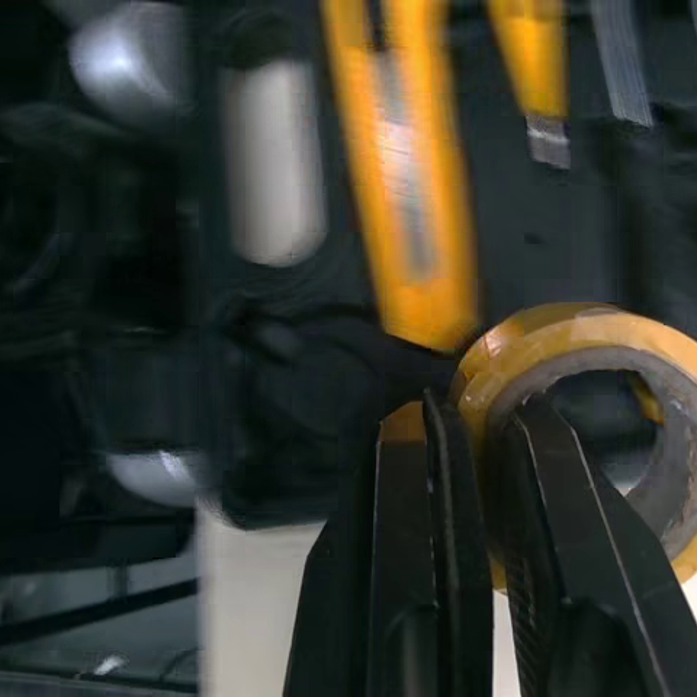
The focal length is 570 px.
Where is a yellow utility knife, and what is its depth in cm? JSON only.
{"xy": [394, 90], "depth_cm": 16.5}
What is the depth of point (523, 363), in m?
0.085
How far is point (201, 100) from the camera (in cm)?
18.1
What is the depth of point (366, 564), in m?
0.061
